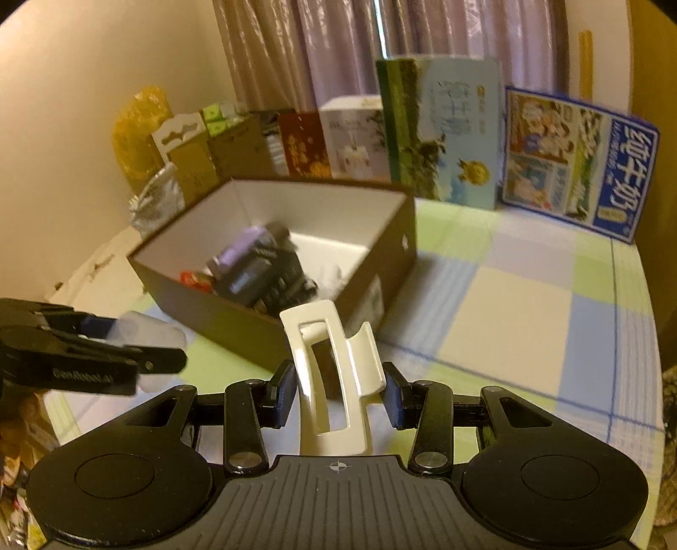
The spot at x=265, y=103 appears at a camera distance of 168.2 centimetres.
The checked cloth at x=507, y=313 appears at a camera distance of 35.3 centimetres.
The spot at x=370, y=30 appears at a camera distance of 105.6 centimetres.
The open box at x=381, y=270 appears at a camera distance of 32.8 centimetres.
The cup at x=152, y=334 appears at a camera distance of 19.9 centimetres.
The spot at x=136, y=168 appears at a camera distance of 129.8 centimetres.
